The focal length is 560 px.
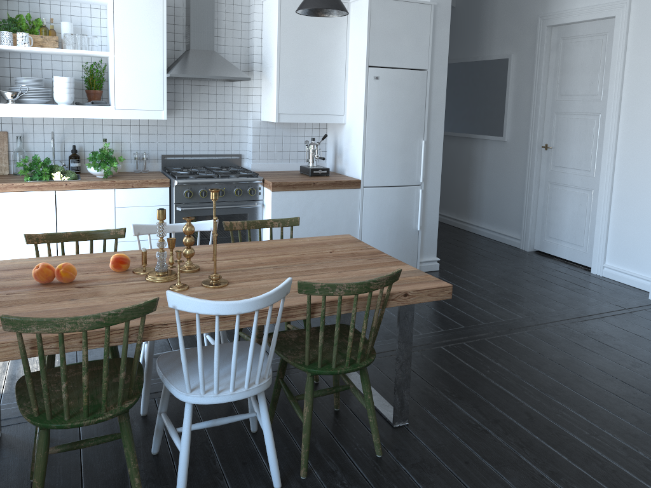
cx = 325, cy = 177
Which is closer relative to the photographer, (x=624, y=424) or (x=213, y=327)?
(x=213, y=327)

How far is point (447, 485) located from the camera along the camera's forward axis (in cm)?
223

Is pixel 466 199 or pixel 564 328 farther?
pixel 466 199

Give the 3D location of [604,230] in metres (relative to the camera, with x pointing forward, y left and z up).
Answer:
(5.12, -2.55, -0.49)

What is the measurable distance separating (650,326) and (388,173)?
222 cm

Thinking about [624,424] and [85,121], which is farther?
[85,121]

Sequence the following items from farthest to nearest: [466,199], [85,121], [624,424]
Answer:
1. [466,199]
2. [85,121]
3. [624,424]

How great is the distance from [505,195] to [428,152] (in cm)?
179

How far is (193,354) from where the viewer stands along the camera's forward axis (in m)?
2.33

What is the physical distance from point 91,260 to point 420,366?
6.22 ft

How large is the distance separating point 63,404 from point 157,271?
716 millimetres

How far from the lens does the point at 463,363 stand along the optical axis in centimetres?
331

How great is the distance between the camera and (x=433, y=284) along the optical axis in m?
2.46

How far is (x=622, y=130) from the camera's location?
16.3 ft

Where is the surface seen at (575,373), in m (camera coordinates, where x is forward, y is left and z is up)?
(3.23, -1.44, -1.13)

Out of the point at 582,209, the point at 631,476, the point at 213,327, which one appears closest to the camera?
the point at 213,327

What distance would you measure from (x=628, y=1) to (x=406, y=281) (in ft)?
12.5

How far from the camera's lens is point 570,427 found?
2.66 metres

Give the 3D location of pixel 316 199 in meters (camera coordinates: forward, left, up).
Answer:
(4.51, 0.07, -0.18)

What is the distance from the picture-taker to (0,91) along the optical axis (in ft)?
12.9

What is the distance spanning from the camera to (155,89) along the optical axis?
14.2ft

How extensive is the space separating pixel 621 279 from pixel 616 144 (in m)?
1.21

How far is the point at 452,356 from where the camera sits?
339 cm
